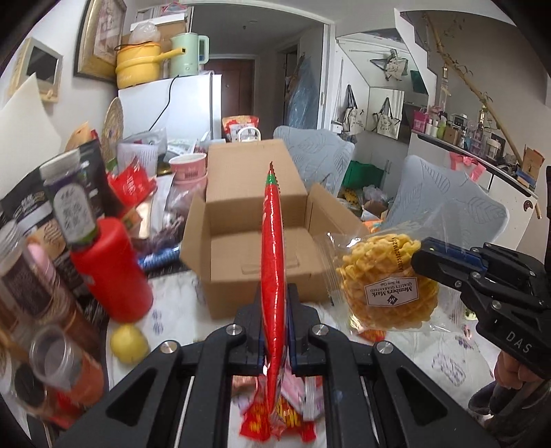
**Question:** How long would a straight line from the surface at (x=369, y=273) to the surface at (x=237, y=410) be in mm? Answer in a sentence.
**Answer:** The segment joining the surface at (x=369, y=273) and the surface at (x=237, y=410) has a length of 218 mm.

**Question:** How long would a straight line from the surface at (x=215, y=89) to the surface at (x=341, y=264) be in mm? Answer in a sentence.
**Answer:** The segment joining the surface at (x=215, y=89) and the surface at (x=341, y=264) has a length of 1010 mm.

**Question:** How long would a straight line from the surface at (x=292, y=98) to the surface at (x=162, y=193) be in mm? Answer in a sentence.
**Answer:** The segment joining the surface at (x=292, y=98) and the surface at (x=162, y=193) has a length of 2065 mm.

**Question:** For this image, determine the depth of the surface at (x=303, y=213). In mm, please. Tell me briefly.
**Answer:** The surface at (x=303, y=213) is at a depth of 507 mm.

